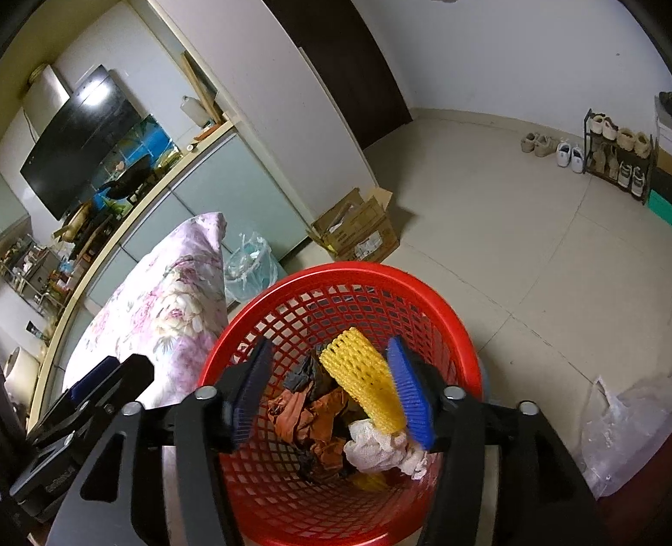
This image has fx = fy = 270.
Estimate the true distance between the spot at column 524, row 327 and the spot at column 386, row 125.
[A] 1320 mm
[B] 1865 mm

B

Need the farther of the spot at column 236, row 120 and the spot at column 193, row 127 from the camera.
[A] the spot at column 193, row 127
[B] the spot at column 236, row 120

A

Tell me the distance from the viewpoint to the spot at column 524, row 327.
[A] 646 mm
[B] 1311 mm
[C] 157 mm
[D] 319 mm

A

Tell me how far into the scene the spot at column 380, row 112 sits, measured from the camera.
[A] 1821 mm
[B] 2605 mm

A

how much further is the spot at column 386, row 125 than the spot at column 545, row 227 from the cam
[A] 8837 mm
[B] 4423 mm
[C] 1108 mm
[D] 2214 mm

C

